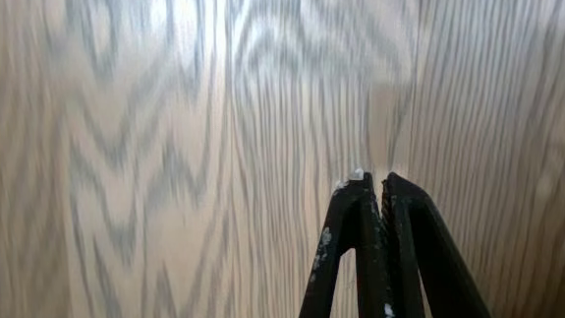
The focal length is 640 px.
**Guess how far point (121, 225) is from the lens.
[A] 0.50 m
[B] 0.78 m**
A

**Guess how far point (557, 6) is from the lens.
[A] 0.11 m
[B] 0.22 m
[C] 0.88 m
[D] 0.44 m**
D

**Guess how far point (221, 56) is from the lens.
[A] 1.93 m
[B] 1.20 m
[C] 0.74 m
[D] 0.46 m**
D

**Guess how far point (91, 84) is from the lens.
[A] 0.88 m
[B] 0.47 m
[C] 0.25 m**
B

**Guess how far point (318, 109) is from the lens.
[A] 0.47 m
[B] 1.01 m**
A

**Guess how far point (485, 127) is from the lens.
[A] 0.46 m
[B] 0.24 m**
A

